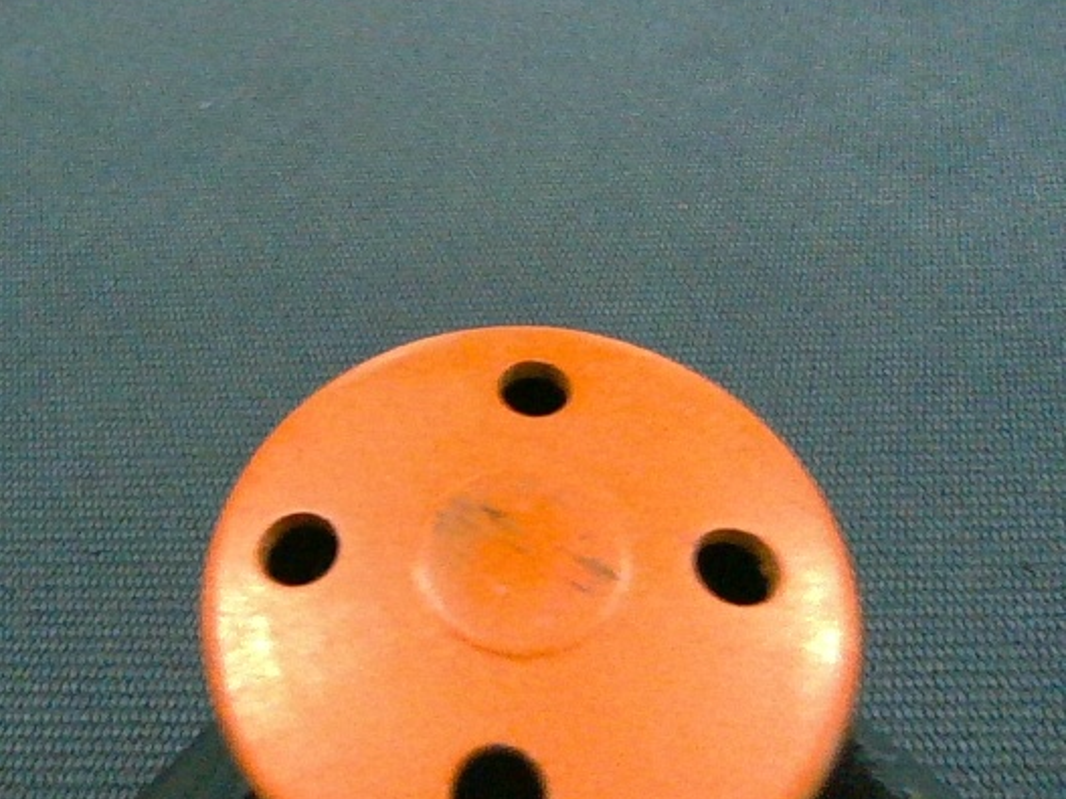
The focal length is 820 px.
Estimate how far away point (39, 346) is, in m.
0.186
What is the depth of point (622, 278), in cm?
19.3
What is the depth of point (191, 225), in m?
0.212
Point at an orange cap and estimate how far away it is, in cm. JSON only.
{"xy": [533, 609], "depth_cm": 6.5}
